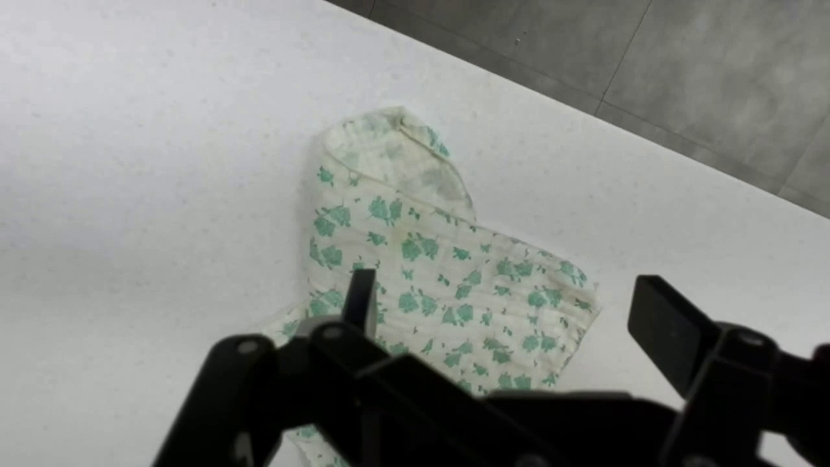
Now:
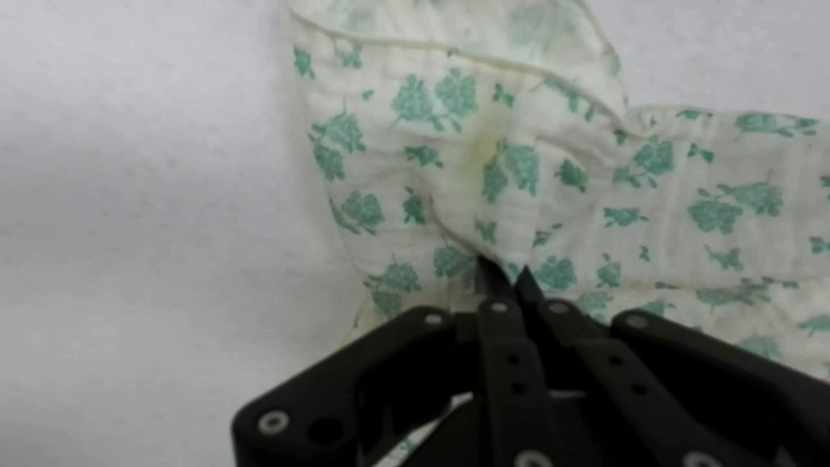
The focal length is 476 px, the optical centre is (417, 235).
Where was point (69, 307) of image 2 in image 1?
out of view
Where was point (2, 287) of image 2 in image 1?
out of view
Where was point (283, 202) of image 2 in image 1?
[107, 247]
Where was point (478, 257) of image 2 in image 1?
moved
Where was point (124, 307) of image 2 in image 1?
out of view
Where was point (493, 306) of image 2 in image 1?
on the gripper
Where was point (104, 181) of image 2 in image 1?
out of view
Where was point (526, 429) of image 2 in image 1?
on the gripper
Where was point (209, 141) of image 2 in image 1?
[58, 209]
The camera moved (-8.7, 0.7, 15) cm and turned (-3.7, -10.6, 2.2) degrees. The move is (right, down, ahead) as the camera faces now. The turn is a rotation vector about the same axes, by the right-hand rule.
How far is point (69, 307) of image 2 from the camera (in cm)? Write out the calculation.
Match in image 1: out of view, so can't triangulate
Estimated depth ≈ 21.6 cm
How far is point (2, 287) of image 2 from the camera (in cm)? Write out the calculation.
Match in image 1: out of view, so can't triangulate
Estimated depth ≈ 21.4 cm
